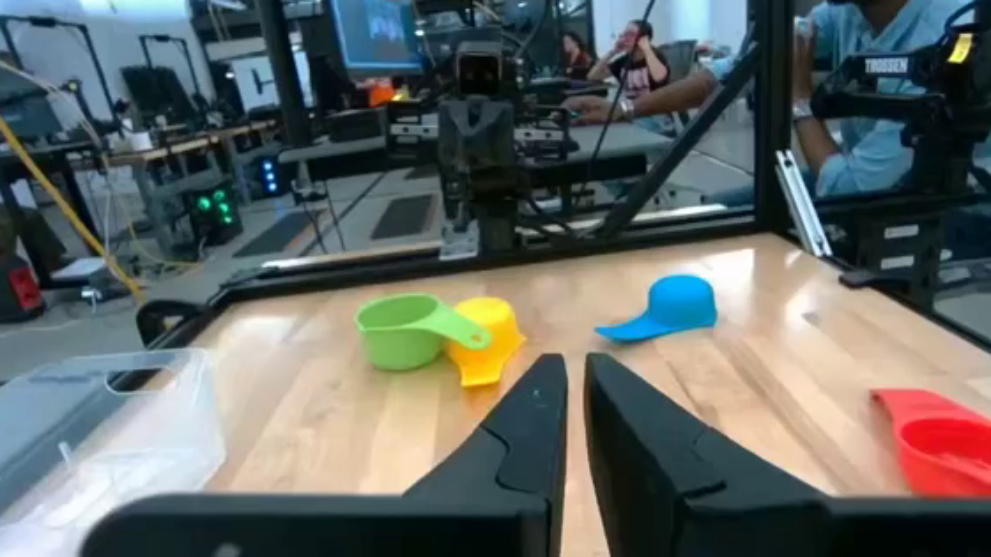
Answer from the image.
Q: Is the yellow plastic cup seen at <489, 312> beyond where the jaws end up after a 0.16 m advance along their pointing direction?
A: Yes
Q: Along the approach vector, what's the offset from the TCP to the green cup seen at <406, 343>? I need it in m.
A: Around 0.367 m
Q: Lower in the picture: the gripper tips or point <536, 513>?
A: Point <536, 513>
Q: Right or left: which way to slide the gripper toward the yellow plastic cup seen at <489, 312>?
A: Left
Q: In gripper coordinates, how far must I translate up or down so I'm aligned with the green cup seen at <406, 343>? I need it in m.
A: 0.164 m down
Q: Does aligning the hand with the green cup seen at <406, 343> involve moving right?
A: No
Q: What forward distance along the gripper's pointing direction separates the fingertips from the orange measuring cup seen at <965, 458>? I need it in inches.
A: Around 6.4 in
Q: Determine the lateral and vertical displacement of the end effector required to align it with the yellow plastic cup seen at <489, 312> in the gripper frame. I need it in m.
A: 0.040 m to the left, 0.145 m down
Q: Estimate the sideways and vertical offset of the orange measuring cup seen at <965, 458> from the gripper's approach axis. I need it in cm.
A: 23.1 cm to the right, 13.6 cm down
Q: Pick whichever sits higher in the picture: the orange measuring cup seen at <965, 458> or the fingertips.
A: The fingertips
